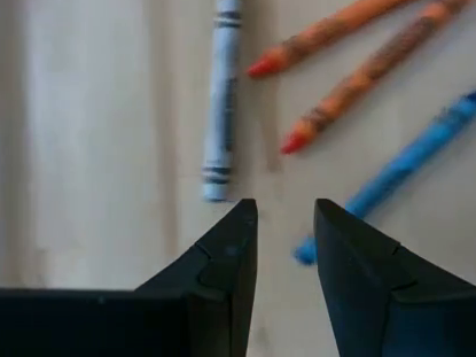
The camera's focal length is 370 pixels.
In camera coordinates, the grey crayon @ (x=220, y=88) has a depth of 14.5 cm.
With the gripper as reference, the blue crayon @ (x=408, y=162) sits to the right.
The up/down offset of the grey crayon @ (x=220, y=88) from the tool axis, in the tool frame, is 2.9 cm up.
Projected onto the approach axis, the distance from the fingertips to the blue crayon @ (x=408, y=162) comes to 2.5 cm.
Lining my fingers up with the grey crayon @ (x=220, y=88) takes a sideways move of 2.4 cm to the left.
